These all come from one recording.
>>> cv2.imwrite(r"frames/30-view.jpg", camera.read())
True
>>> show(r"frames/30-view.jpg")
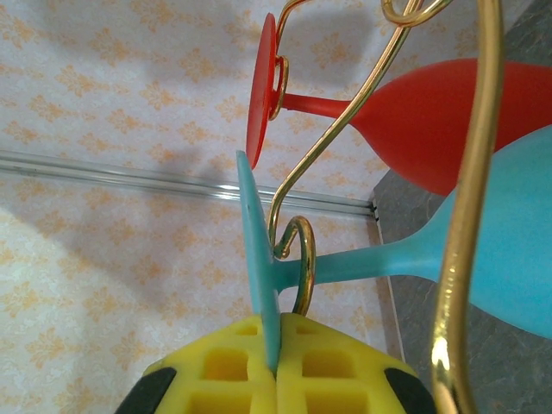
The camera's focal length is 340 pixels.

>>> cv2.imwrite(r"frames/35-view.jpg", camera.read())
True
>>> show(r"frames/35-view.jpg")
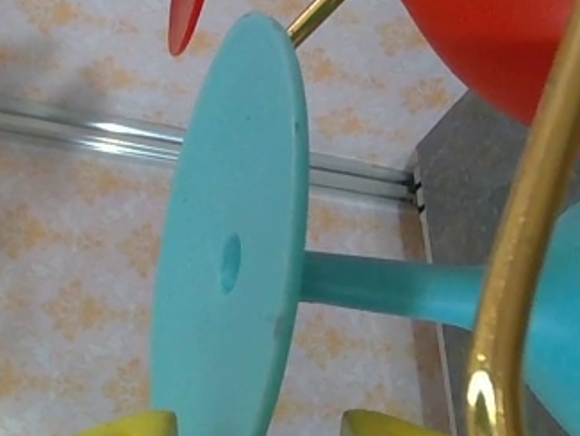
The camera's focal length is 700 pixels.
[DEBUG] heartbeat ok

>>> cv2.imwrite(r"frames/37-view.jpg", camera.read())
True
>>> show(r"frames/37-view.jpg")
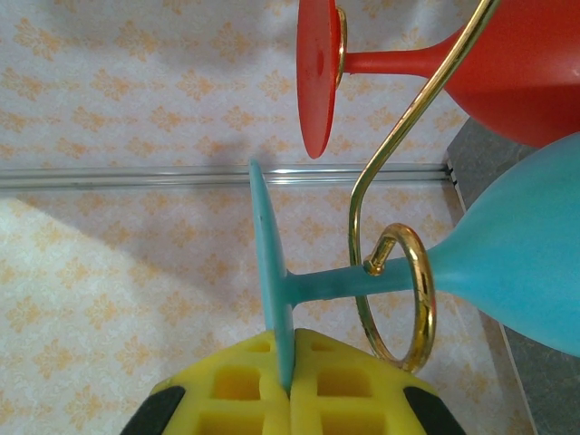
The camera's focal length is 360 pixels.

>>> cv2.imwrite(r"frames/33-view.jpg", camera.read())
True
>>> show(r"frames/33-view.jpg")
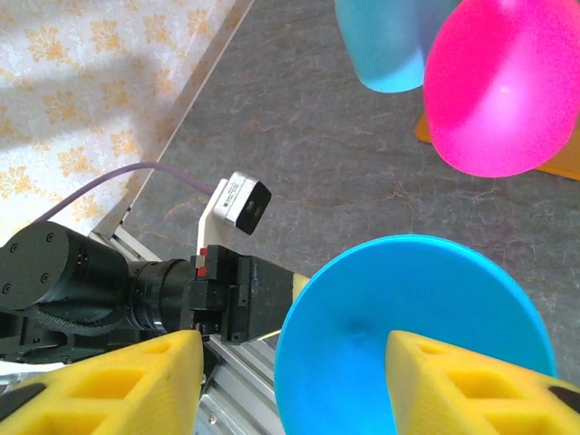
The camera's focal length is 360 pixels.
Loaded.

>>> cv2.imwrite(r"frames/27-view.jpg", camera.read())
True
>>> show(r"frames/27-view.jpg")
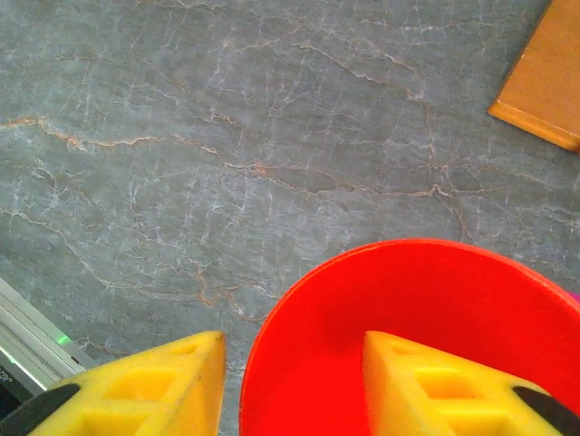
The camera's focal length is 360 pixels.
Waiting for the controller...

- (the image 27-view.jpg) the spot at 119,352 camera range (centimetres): 25.9
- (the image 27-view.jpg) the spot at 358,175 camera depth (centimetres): 24.9
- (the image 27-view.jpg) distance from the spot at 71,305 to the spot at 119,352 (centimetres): 5.4
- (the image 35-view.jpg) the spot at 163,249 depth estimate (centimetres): 14.1
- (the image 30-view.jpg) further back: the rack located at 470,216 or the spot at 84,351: spot at 84,351
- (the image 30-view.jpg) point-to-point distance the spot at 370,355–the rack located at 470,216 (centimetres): 3.4
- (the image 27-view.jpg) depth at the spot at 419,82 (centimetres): 25.1
